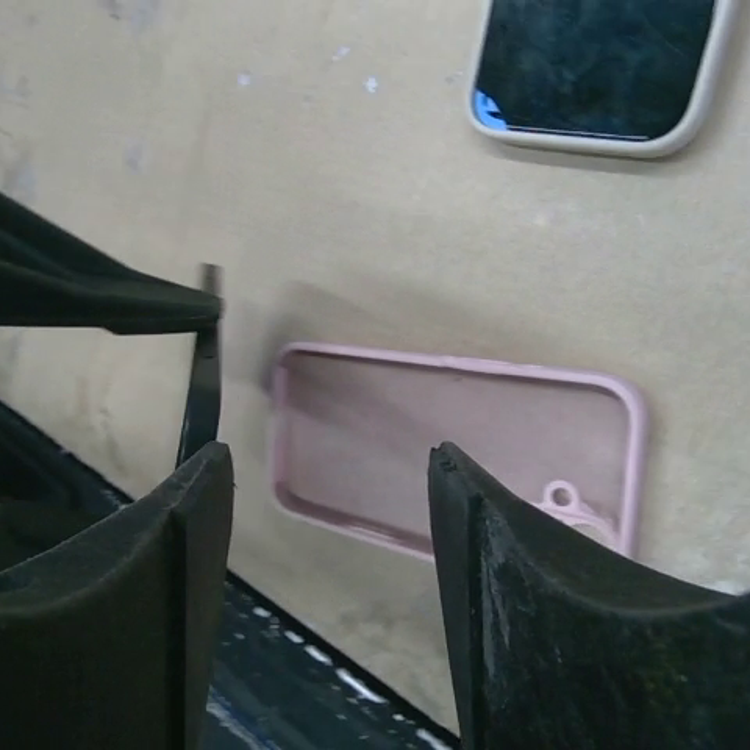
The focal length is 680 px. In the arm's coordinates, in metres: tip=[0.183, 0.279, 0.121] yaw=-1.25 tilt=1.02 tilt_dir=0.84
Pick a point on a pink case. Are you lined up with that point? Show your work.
Pink case: pixel (372, 405)
Where the gripper would land if lowered vertically: (532, 414)
Offset right in the image ≈ -0.068 m
Offset up in the image ≈ -0.001 m
Image right, in the arm's axes = (cos(yaw), sin(yaw)) = (cos(-1.25), sin(-1.25)) = (0.315, -0.949)
Image up, in the arm's axes = (-sin(yaw), cos(yaw)) = (0.949, 0.315)
Move = offset right · image right + offset up · image up = -0.068 · (0.315, -0.949) + (-0.001) · (0.949, 0.315) = (-0.022, 0.064) m
Target = tip + move = (0.183, 0.279) + (-0.022, 0.064) = (0.161, 0.343) m
Length of the move = √((-0.022)² + 0.064²) = 0.068 m
Lined up (within 0.02 m)? 0.068 ≥ 0.02, so no
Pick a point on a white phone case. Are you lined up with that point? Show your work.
White phone case: pixel (608, 147)
Where the gripper would land if lowered vertically: (532, 414)
Offset right in the image ≈ 0.028 m
Offset up in the image ≈ 0.084 m
Image right, in the arm's axes = (cos(yaw), sin(yaw)) = (cos(-1.25), sin(-1.25)) = (0.315, -0.949)
Image up, in the arm's axes = (-sin(yaw), cos(yaw)) = (0.949, 0.315)
Move = offset right · image right + offset up · image up = 0.028 · (0.315, -0.949) + 0.084 · (0.949, 0.315) = (0.089, 0.000) m
Target = tip + move = (0.183, 0.279) + (0.089, 0.000) = (0.272, 0.279) m
Length of the move = √(0.089² + 0.000²) = 0.089 m
Lined up (within 0.02 m)? 0.089 ≥ 0.02, so no
